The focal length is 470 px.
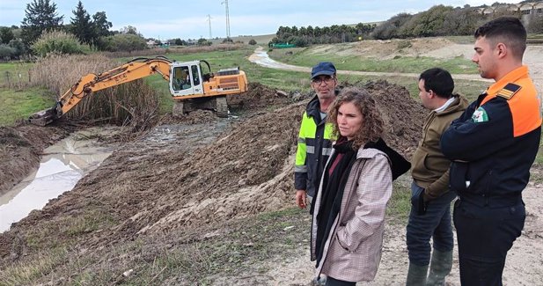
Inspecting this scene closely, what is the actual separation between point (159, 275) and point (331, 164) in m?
2.32

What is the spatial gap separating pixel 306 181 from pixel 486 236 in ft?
5.52

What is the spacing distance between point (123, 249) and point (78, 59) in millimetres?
22363

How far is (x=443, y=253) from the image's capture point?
11.6 ft

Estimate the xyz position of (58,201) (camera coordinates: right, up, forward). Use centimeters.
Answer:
(-479, -131, 1048)

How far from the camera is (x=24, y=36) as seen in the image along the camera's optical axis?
189ft

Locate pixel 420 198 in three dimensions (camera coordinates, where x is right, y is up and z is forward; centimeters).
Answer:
(101, -38, 315)

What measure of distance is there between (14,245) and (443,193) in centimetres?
767

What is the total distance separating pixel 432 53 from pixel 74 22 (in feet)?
145

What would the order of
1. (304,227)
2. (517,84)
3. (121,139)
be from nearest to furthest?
(517,84)
(304,227)
(121,139)

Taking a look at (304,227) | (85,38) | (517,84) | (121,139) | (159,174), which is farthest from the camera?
(85,38)

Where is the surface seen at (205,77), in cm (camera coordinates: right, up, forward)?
(-261, 261, 1841)

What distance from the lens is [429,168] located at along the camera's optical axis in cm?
314

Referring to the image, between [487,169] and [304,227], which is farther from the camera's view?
[304,227]

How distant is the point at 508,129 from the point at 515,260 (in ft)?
8.55

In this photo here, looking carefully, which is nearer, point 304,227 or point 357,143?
point 357,143

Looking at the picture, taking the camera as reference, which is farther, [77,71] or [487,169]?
[77,71]

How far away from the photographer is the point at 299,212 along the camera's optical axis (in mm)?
5832

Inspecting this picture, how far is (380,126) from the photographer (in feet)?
8.95

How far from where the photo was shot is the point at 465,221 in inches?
98.9

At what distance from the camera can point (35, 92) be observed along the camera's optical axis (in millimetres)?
22875

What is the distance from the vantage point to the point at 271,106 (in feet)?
63.9

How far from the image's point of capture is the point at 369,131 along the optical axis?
2705 millimetres
